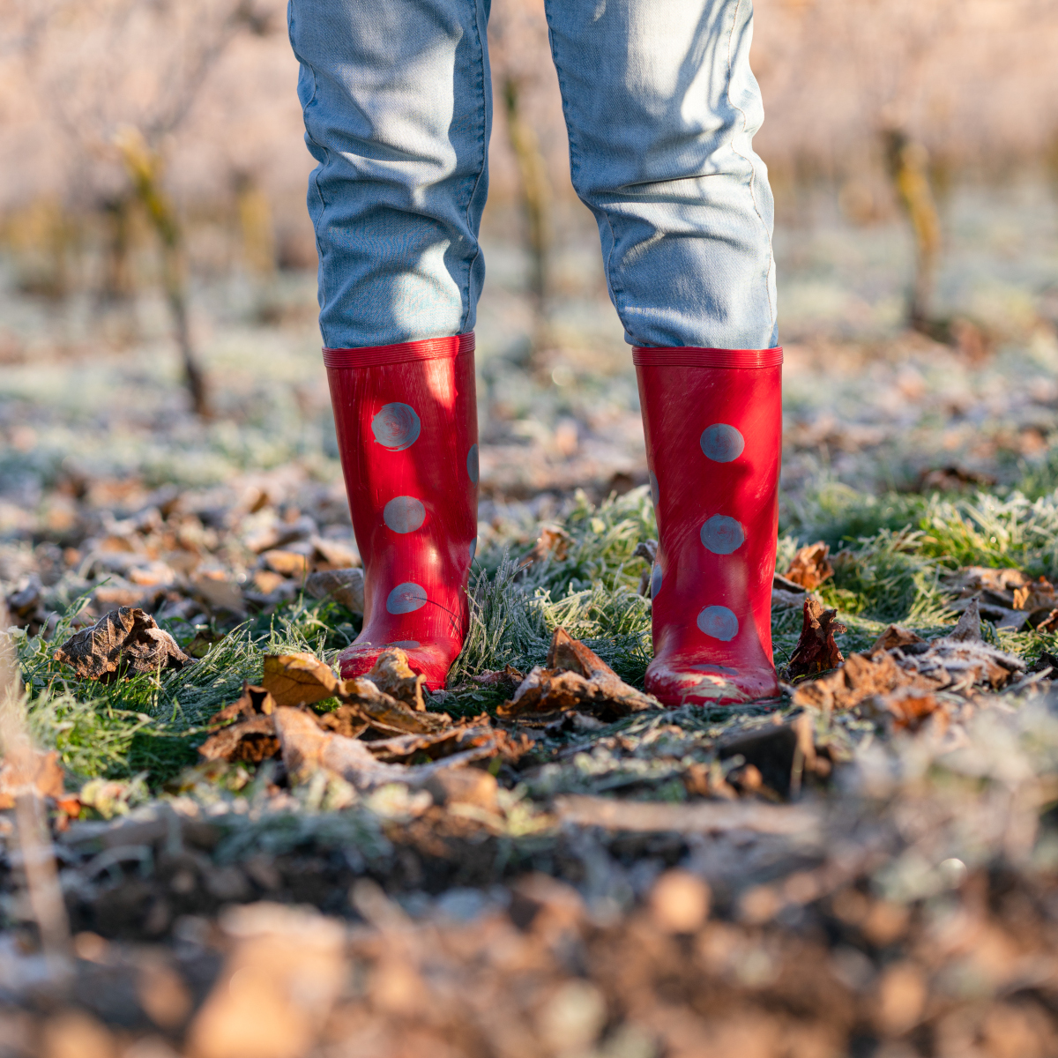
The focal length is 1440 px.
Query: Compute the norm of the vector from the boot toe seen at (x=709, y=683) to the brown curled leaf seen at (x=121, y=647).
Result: Approximately 55.4 centimetres
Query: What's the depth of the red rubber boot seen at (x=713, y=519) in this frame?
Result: Approximately 133.5 centimetres
